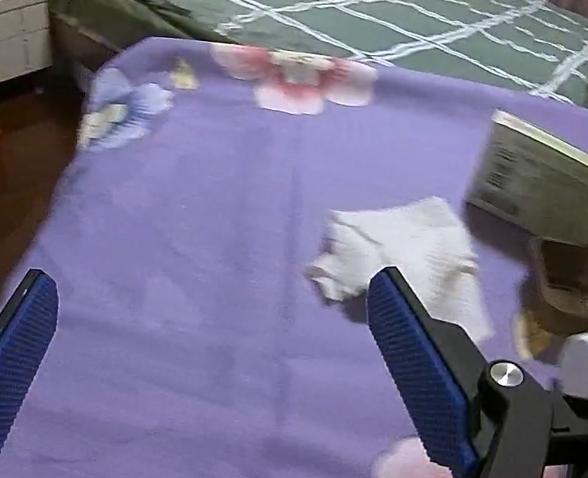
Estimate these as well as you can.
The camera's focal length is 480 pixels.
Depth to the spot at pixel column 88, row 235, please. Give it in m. It's roughly 0.282 m from the lens.
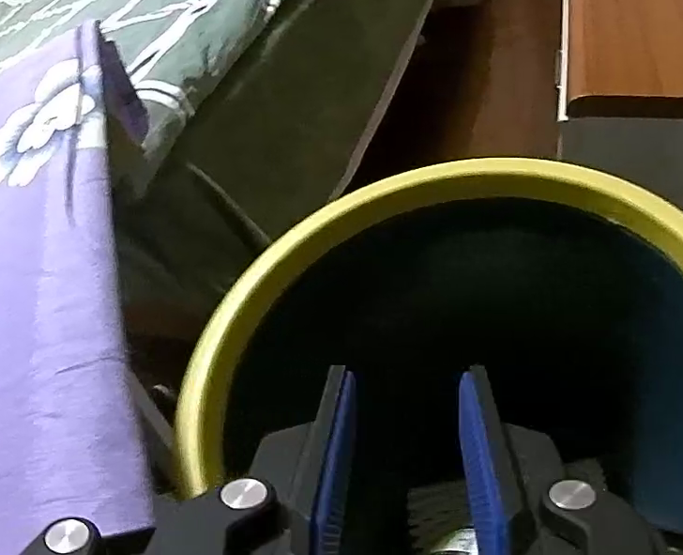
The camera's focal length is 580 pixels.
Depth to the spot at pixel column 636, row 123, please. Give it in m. It's roughly 0.463 m from the lens.
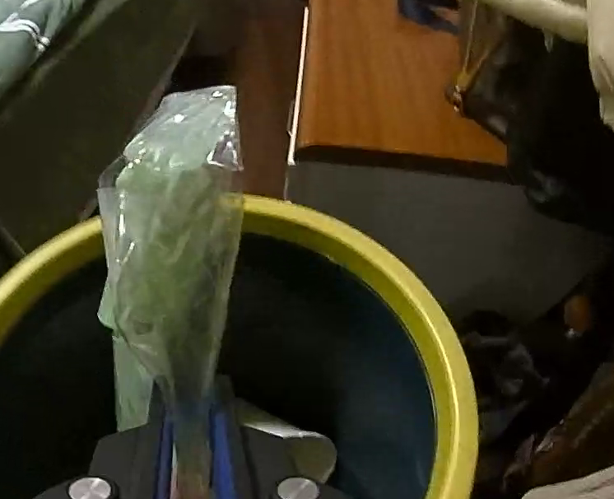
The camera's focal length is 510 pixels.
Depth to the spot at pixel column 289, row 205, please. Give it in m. It's roughly 0.266 m from the lens.
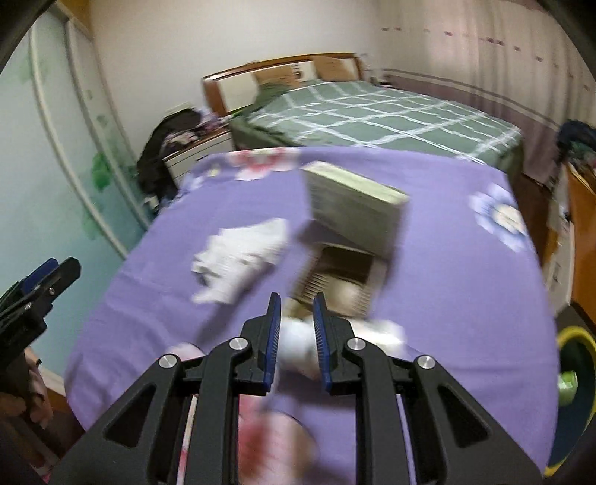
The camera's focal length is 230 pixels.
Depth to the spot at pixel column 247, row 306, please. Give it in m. It's roughly 0.220 m from the lens.
